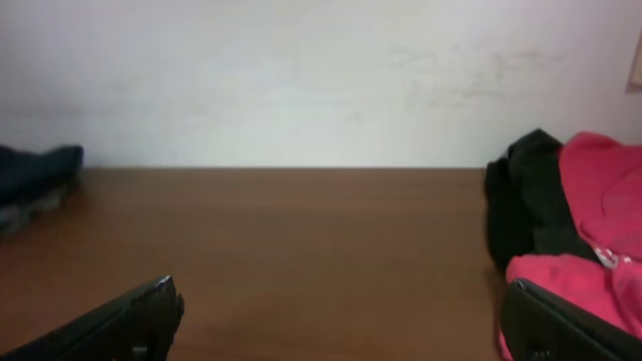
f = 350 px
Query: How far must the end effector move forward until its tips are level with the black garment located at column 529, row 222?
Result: approx. 0.287 m
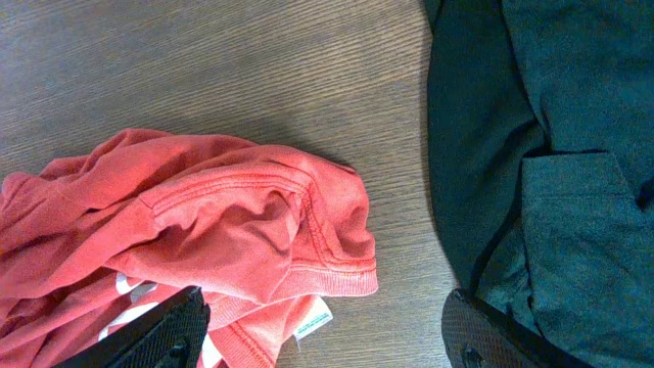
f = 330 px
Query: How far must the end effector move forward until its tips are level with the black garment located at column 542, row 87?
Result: approx. 0.112 m
